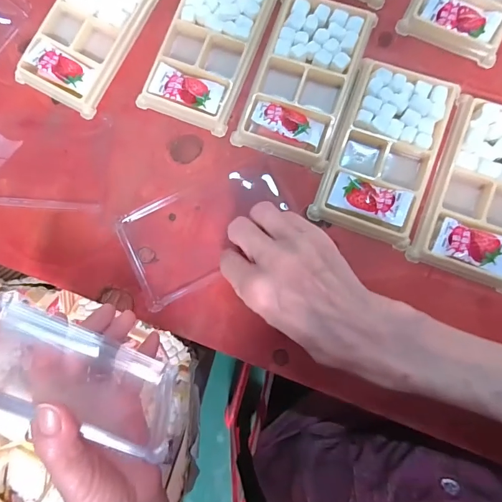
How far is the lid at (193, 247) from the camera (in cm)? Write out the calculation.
Edges: (129, 261), (285, 177)
Physical size ≈ 14.2 cm
Size in pixels = √((285 − 129)² + (261 − 177)²) = 177 px
Focal length ≈ 380 px
Distance = focal length × physical size ÷ size in pixels = 380 × 14.2 ÷ 177 = 30.5 cm
